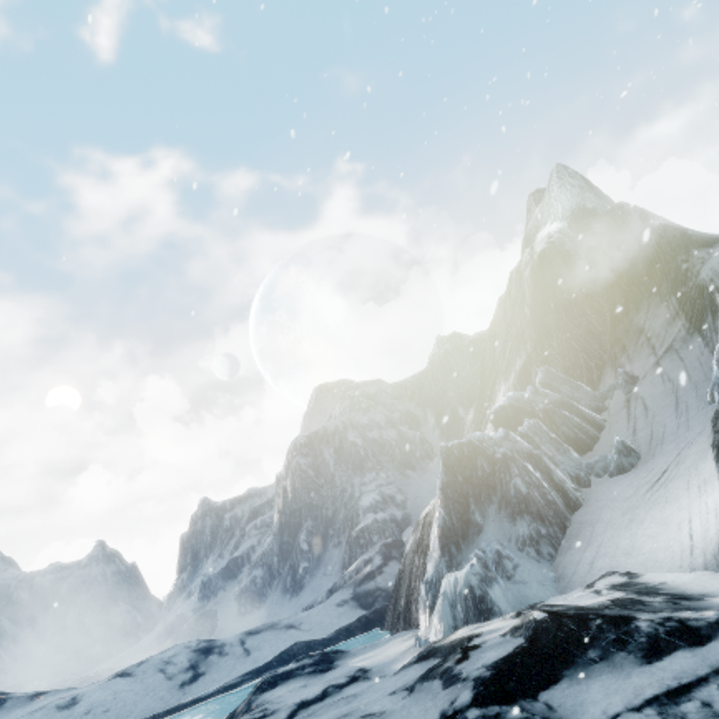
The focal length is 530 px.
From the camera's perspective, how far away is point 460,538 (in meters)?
23.8

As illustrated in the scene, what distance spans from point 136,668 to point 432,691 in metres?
33.6

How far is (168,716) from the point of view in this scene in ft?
94.8

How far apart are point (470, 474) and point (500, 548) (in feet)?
17.1

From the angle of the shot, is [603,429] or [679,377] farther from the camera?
[603,429]

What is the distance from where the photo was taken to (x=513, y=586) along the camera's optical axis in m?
19.5

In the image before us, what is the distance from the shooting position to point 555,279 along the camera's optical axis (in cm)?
4301

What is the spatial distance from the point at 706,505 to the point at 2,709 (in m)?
42.4

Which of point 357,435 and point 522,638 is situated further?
point 357,435

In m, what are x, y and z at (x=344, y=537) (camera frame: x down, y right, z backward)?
(19.98, -1.49, -61.37)

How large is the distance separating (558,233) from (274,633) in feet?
135

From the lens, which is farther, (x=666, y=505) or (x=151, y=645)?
(x=151, y=645)

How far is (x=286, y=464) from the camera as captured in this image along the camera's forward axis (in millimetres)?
76089

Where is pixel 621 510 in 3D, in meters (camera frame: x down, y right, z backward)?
(5.94, 10.40, -20.78)

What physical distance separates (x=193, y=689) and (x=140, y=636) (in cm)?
5822

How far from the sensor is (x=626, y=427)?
28.4 m

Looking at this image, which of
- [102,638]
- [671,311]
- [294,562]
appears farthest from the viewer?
[102,638]

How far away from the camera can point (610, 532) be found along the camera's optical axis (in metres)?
19.9

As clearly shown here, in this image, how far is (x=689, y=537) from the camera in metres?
16.5

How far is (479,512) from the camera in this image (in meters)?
24.2

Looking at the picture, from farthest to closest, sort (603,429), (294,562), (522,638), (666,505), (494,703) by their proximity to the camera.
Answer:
(294,562), (603,429), (666,505), (522,638), (494,703)

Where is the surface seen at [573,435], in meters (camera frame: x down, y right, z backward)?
(4.29, 12.18, -29.68)

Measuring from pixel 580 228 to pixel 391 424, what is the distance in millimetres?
38760
